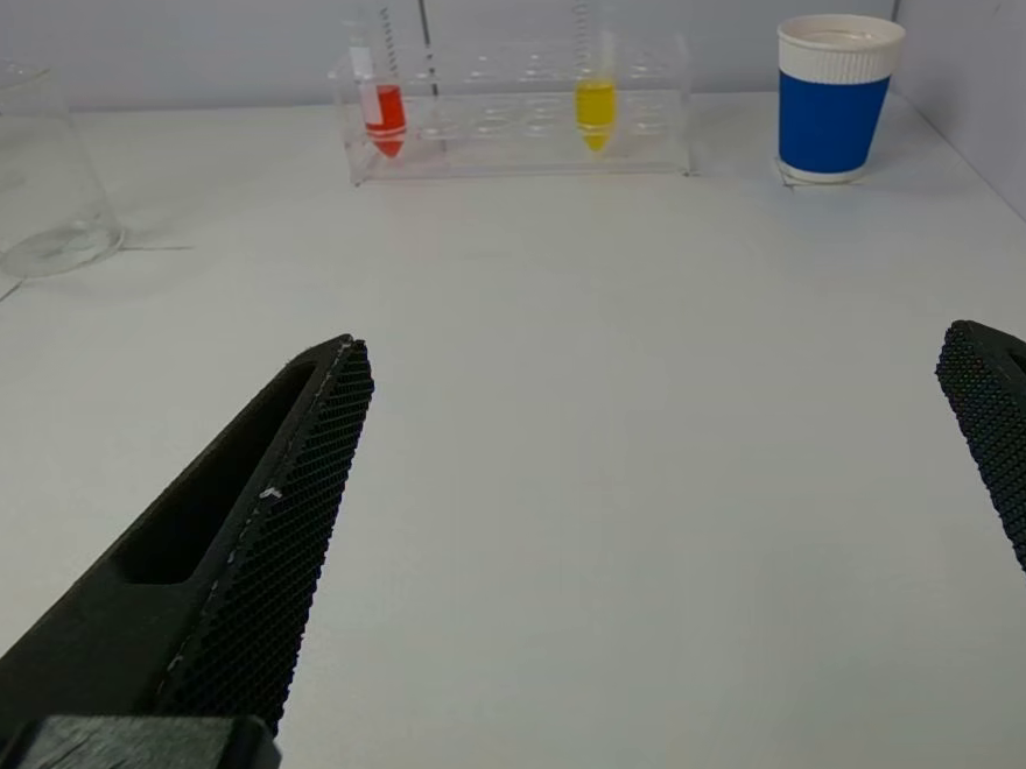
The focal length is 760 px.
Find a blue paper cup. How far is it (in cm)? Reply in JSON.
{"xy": [837, 49], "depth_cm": 44.2}
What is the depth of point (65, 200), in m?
0.432
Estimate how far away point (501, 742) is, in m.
0.216
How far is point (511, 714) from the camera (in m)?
0.223
